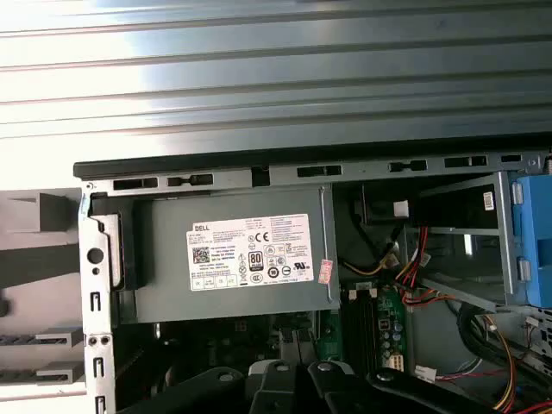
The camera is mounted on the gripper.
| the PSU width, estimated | 7.8 centimeters |
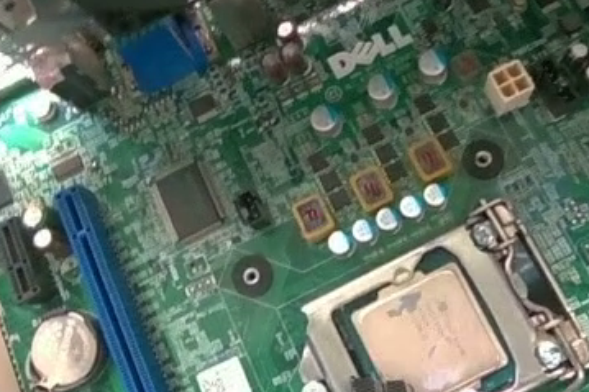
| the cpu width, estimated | 3.2 centimeters |
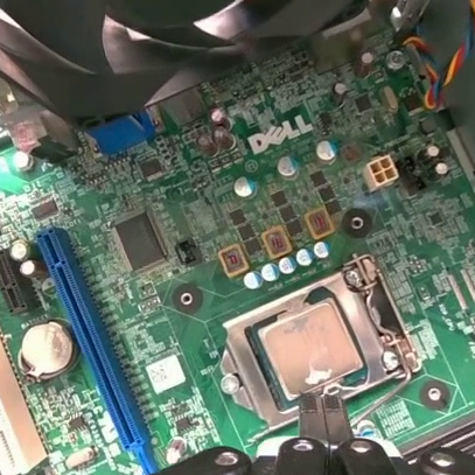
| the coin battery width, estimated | 2.3 centimeters |
